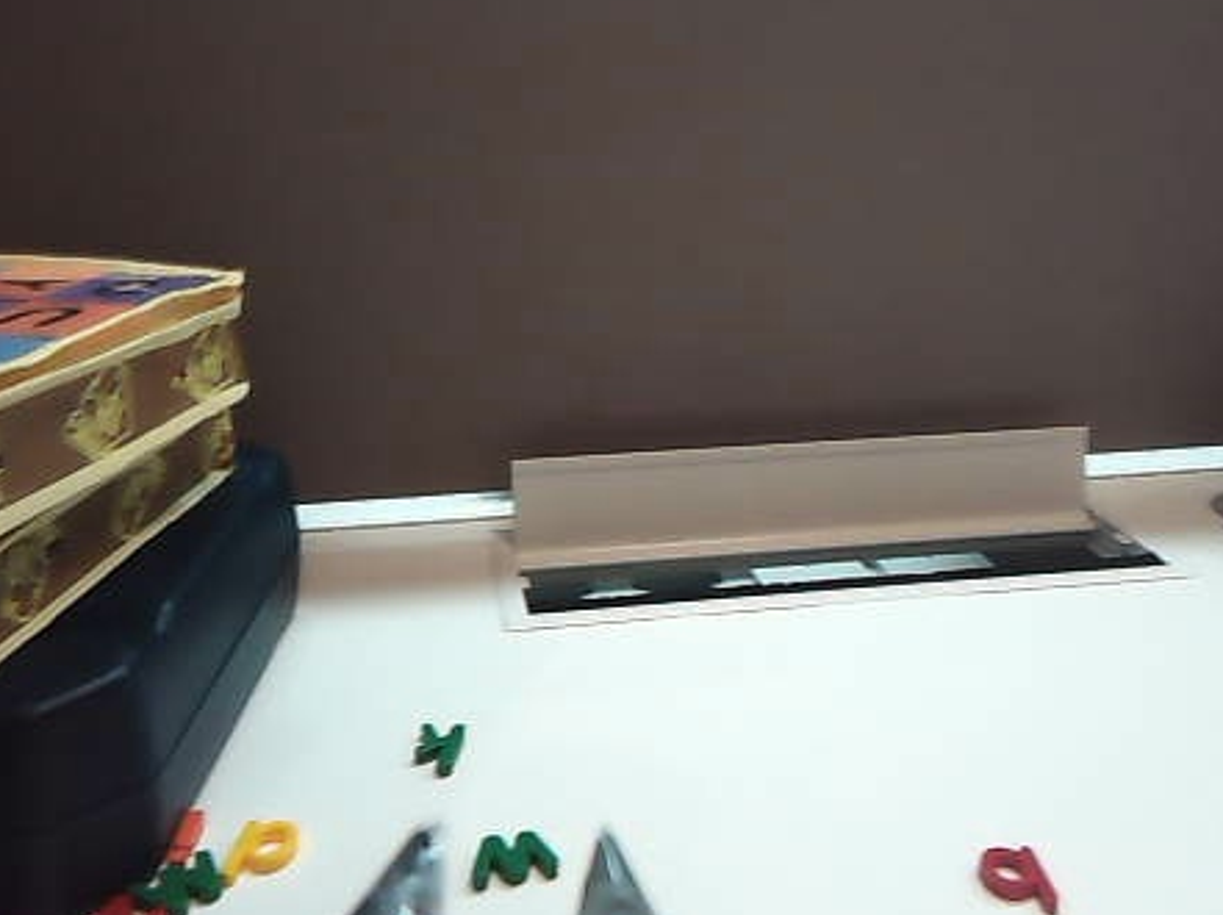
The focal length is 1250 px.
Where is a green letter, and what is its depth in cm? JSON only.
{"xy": [514, 855], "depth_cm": 47.4}
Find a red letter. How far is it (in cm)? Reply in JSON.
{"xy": [1019, 880], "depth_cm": 46.2}
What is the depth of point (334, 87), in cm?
68.5
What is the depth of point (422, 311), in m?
0.734
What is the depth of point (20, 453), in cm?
43.8
